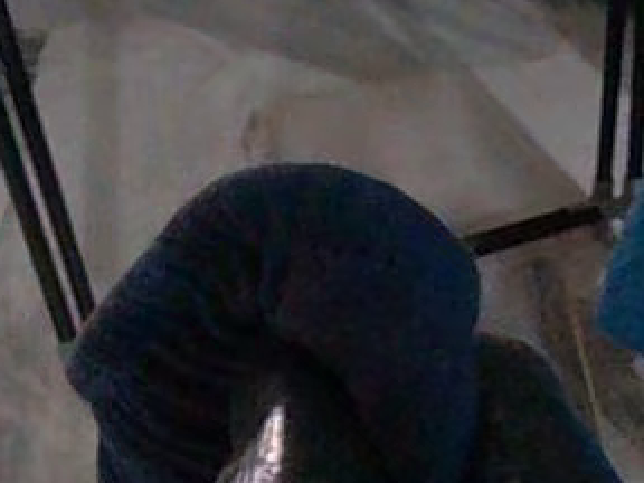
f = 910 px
<question>Under 20 centimeters from the camera, the spot at pixel (289, 211)?
Options: Yes | No</question>
<answer>Yes</answer>
<question>which is nearer, the spot at pixel (358, 309) or the spot at pixel (405, 48)
Options: the spot at pixel (405, 48) | the spot at pixel (358, 309)</question>
<answer>the spot at pixel (358, 309)</answer>
<question>what is distance of the spot at pixel (99, 352) to the camera
Options: 3.4 centimeters | 14.4 centimeters | 5.5 centimeters | 8.9 centimeters</question>
<answer>8.9 centimeters</answer>
